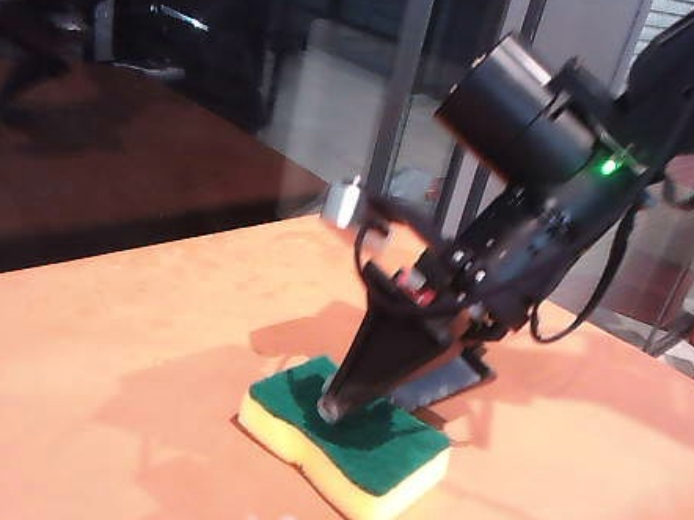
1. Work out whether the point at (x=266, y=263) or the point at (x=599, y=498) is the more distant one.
The point at (x=266, y=263).
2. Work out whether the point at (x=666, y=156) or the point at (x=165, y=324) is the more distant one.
The point at (x=165, y=324).
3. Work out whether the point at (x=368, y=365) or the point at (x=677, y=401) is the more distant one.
The point at (x=677, y=401).
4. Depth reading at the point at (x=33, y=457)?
Its depth is about 36.3 cm.
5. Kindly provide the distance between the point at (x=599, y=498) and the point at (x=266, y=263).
It's about 32.0 cm.
